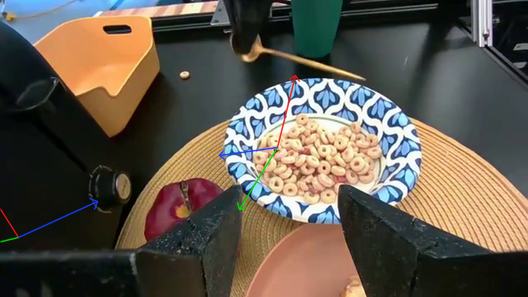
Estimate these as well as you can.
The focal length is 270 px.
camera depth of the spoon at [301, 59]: 42.0 centimeters
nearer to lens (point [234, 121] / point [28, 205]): point [28, 205]
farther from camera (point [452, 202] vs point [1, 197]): point [452, 202]
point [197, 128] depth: 34.3 centimeters
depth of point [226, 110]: 36.1 centimeters
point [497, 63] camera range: 38.4 centimeters
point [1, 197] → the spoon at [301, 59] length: 37.9 centimeters
